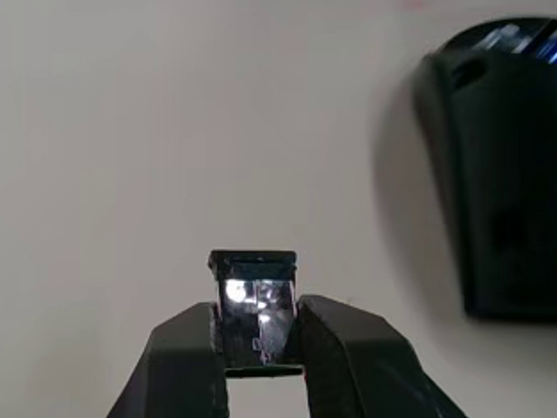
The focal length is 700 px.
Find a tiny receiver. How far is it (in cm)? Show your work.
Pixel: (257, 308)
Edge pixels: (252, 252), (256, 373)
Size in pixels = sqrt((256 - 252)^2 + (373 - 252)^2) = 121 px
True size ≈ 1.8 cm
Depth = focal length * true size / size in pixels = 700 * 1.8 / 121 = 10.4 cm
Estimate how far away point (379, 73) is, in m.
0.224
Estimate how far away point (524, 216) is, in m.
0.169
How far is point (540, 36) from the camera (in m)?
0.191
